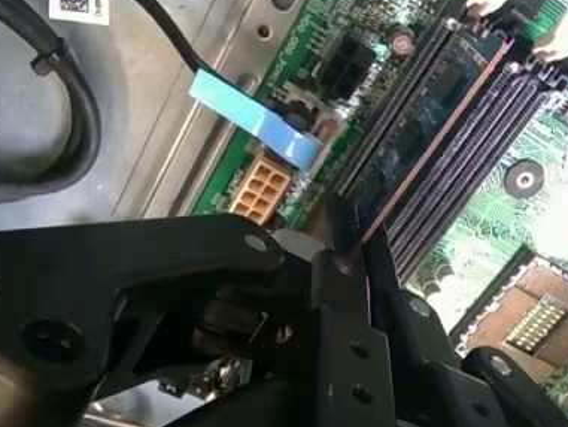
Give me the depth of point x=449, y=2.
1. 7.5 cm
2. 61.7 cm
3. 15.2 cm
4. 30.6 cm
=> 3. 15.2 cm
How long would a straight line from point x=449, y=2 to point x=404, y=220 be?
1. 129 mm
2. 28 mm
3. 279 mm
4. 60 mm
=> 4. 60 mm
